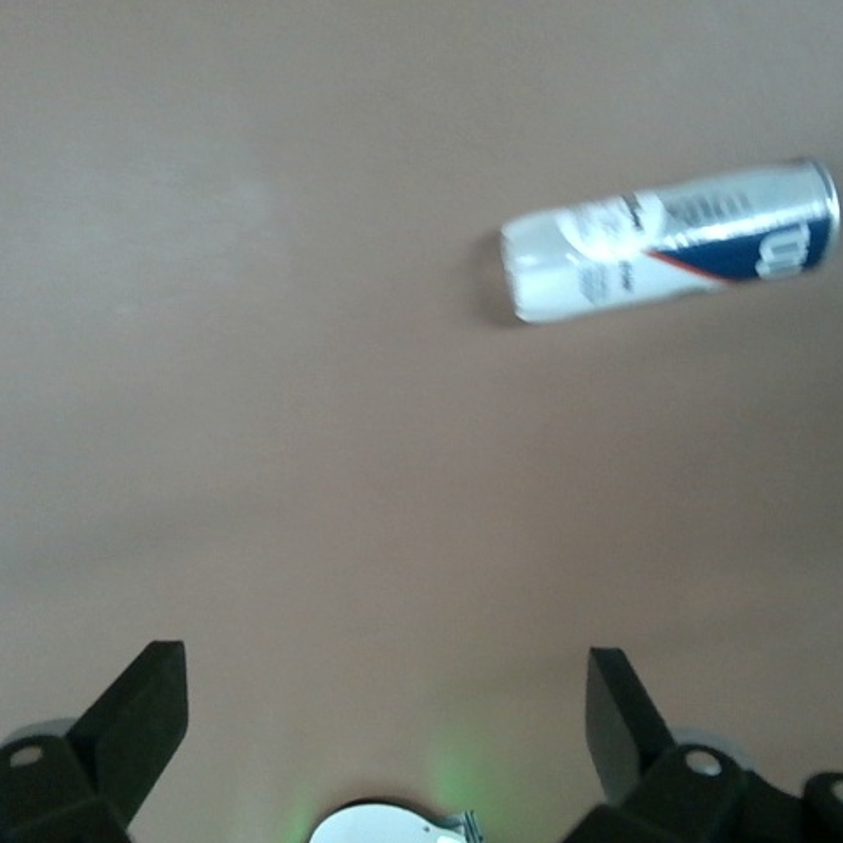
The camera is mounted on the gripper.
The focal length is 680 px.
In my own camera frame, to point at the can I have to go up.
Ignoring sideways offset, the can is ahead of the fingertips along the approach axis by 293 millimeters.
Relative to my fingers, the can is on my right.
